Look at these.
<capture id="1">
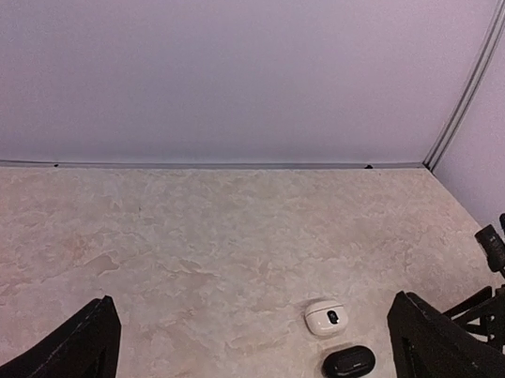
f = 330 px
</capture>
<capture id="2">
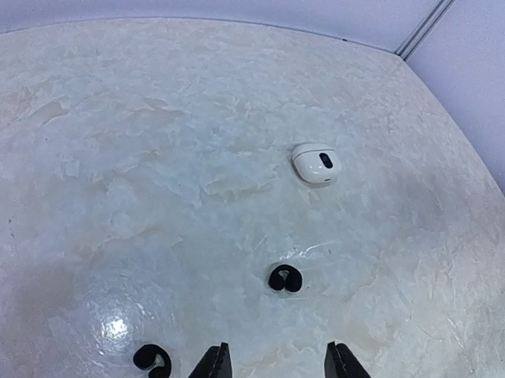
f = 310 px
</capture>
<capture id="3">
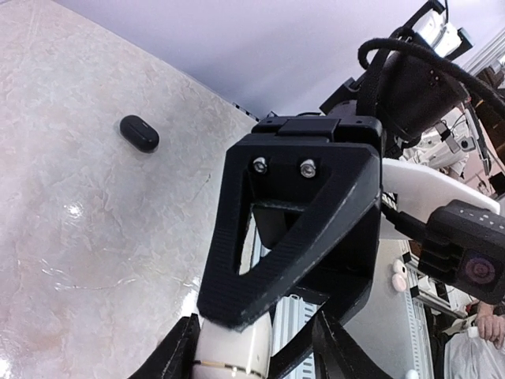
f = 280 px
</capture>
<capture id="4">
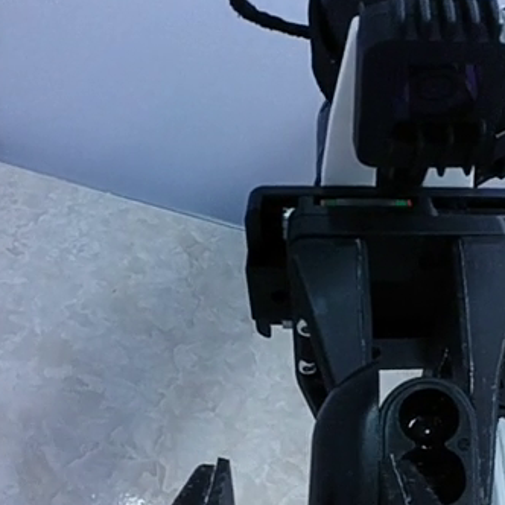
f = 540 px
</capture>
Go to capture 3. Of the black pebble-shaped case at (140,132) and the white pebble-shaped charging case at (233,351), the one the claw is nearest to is the white pebble-shaped charging case.
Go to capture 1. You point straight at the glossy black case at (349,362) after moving 11.0cm to the right and 25.4cm down.
